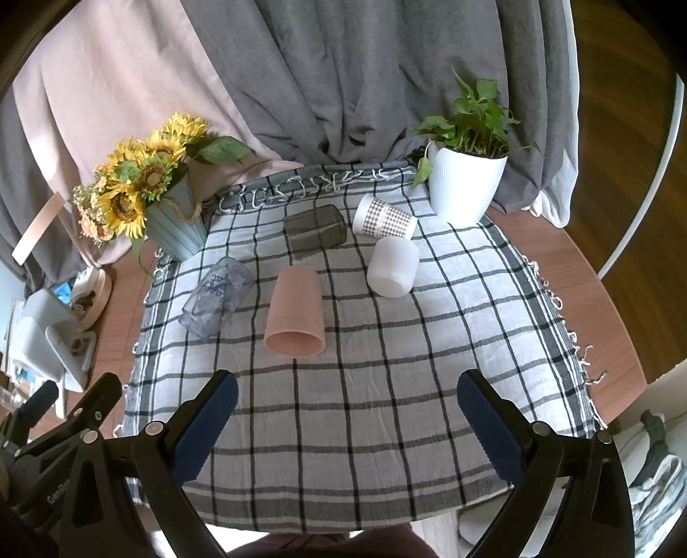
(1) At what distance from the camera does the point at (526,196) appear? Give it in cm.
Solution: 43.8 cm
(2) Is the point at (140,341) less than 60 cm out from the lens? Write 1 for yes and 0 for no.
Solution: 1
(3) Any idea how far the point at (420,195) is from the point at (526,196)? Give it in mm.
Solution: 233 mm
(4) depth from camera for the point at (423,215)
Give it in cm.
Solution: 48.8 cm
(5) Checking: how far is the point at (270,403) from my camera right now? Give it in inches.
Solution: 11.7 in
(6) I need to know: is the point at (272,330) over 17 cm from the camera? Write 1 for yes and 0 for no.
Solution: 1
